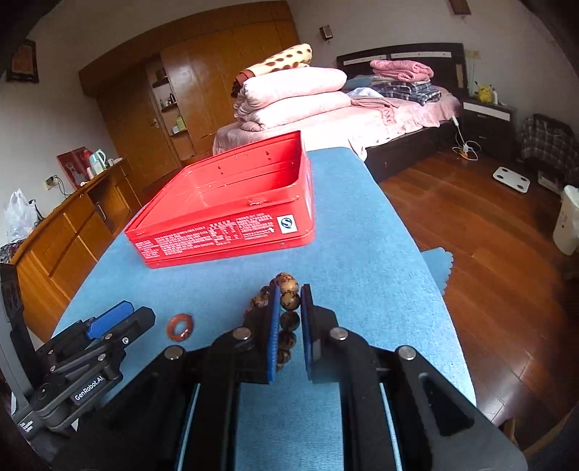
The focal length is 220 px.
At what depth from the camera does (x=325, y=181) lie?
1.095 ft

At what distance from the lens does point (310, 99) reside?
3.619 ft

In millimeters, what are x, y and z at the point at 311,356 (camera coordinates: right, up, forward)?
(8, -42, 71)

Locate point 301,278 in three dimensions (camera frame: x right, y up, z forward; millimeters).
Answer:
(11, -36, 197)

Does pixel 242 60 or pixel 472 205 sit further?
pixel 242 60

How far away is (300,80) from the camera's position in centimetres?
101.7

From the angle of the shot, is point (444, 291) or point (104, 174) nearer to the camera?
point (444, 291)

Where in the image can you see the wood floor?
[489,246]

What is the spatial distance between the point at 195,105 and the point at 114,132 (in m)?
1.62

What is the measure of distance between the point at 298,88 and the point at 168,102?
283.2cm

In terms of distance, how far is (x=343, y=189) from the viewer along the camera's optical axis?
300mm

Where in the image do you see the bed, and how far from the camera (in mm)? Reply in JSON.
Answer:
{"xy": [398, 120], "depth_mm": 1123}

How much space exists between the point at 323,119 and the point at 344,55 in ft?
7.80

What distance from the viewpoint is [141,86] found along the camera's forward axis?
2.44m

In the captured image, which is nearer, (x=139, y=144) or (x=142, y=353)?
(x=142, y=353)

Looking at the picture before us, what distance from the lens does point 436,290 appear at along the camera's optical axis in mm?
153

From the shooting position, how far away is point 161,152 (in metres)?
3.22

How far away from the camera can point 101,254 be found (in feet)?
3.17

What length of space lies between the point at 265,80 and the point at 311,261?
44.72 inches

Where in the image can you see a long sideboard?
[72, 232]
